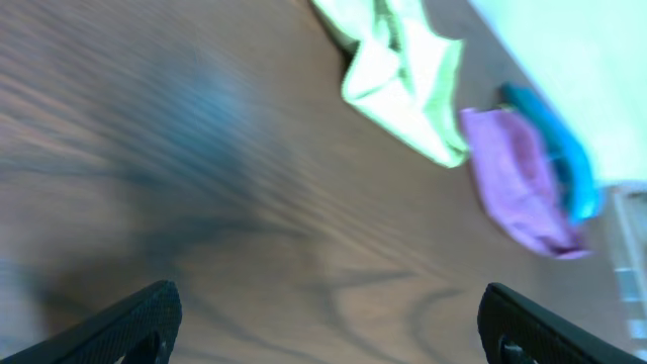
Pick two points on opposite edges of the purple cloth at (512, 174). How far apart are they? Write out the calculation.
Physical size ≈ 23.0 cm
Edges: (486, 111), (547, 255)
Apparent size = √((547 - 486)² + (255 - 111)²) = 156 px
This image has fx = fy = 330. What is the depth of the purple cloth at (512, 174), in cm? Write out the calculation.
Depth = focal length × physical size / apparent size = 330 × 23.0 / 156 = 48.7 cm
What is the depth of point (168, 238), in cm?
16.9
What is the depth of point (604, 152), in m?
0.92
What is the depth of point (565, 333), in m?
0.07
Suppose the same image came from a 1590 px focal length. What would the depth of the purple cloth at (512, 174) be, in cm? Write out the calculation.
Depth = focal length × physical size / apparent size = 1590 × 23.0 / 156 = 234.4 cm
